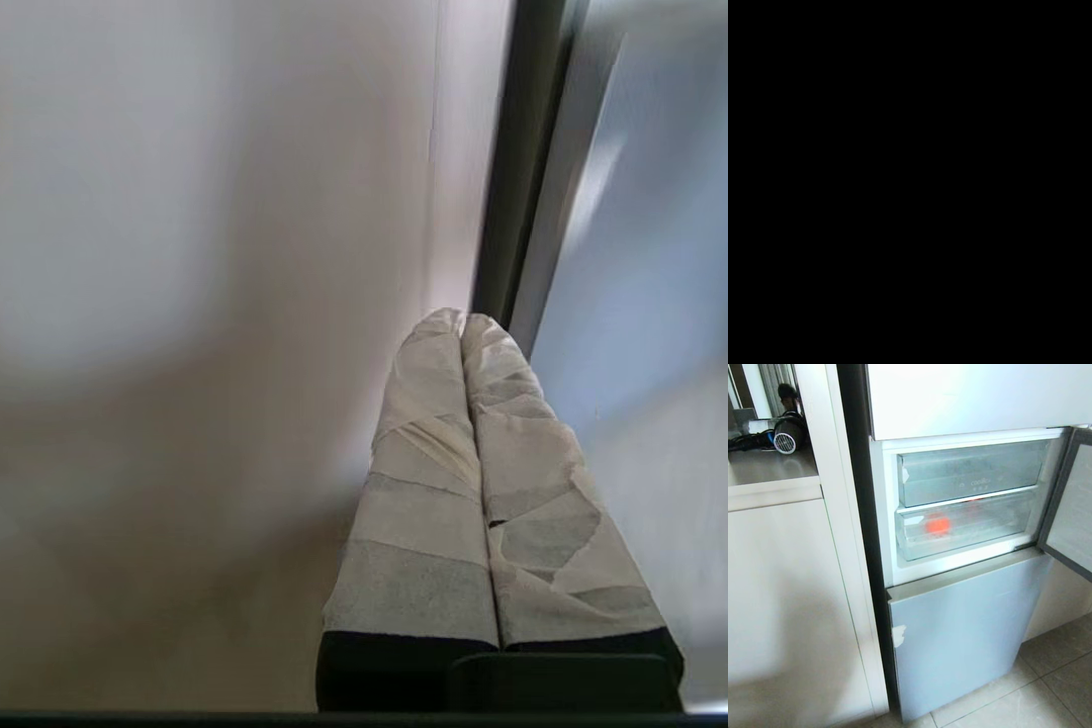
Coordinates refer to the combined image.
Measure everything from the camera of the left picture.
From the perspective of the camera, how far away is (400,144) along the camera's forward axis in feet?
1.94

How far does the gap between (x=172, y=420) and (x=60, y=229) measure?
27.4cm

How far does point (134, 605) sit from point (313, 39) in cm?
83.7

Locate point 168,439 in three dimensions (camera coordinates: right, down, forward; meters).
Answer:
(-0.213, 0.080, 0.742)

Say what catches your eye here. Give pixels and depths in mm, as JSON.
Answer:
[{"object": "white cabinet", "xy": [107, 252], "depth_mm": 526}]

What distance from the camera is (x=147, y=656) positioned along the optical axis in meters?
1.02

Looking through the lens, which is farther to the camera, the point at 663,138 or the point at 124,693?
the point at 124,693

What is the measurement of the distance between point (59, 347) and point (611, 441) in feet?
3.16

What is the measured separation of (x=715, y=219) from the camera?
81.5cm

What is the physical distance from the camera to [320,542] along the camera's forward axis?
1.12 m

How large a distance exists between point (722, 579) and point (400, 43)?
3.223 feet

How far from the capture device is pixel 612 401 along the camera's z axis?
114.5 cm

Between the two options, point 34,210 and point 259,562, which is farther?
point 259,562

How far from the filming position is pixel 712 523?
3.689 feet

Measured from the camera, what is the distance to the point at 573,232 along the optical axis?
2.198 feet

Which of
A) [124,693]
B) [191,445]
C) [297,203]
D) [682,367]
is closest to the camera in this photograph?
[297,203]

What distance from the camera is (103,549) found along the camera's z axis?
84.5 centimetres

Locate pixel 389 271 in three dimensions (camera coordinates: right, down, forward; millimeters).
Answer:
(25, -99, 717)
